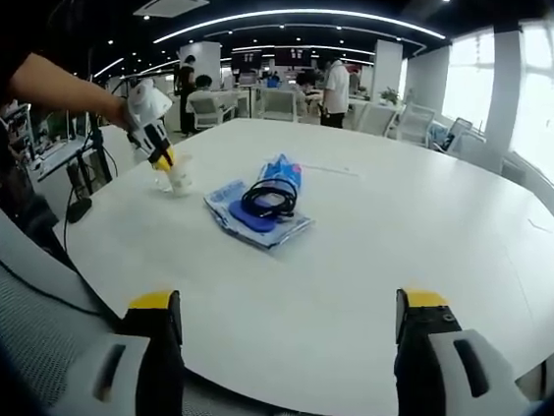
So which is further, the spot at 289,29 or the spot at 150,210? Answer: the spot at 289,29
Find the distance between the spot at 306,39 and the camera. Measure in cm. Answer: approximately 462.2 cm
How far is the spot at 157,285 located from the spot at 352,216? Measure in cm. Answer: approximately 37.8 cm
